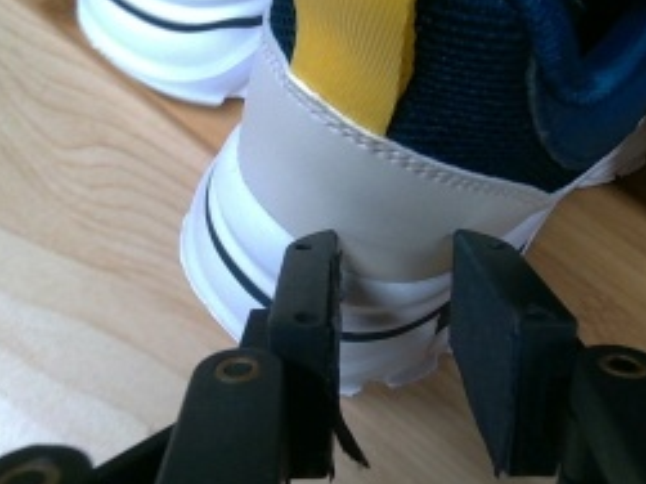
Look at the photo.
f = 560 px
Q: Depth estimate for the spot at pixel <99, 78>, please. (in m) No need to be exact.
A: It's 0.20 m away.
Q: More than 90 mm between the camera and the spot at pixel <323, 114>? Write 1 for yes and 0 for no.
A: 1
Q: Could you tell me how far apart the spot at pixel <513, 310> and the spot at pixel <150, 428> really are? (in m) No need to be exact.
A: I get 0.11 m.
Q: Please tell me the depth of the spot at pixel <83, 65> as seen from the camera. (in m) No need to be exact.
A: 0.20 m, roughly.
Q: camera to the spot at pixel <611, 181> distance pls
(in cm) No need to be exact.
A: It's 18 cm away.
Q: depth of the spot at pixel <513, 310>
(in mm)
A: Close to 74 mm.
